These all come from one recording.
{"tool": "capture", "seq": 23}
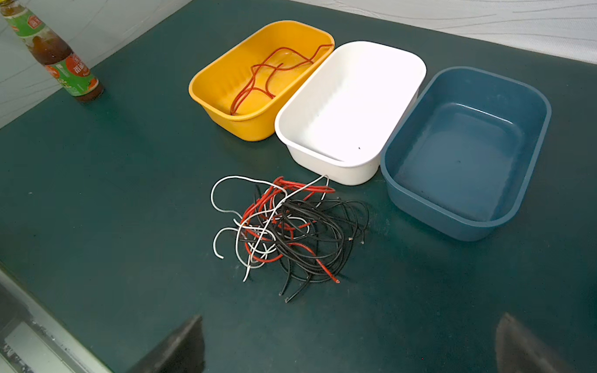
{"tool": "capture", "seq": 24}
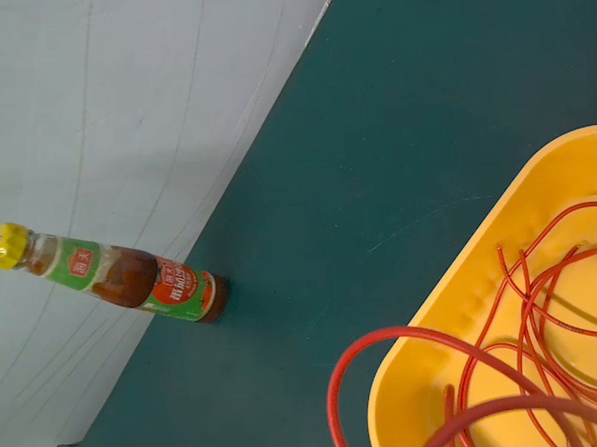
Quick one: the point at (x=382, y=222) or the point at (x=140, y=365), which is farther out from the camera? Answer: The point at (x=140, y=365).
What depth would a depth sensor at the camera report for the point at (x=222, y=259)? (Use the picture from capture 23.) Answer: 40.6 cm.
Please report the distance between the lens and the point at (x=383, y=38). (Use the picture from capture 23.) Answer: 59.9 cm.
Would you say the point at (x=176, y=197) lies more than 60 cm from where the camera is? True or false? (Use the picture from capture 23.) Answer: False.
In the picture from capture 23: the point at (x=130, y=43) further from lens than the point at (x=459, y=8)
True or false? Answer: True.
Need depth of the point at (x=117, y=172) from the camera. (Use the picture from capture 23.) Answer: 53.3 cm.
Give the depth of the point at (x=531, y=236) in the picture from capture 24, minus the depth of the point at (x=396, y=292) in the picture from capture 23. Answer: -7.0 cm.
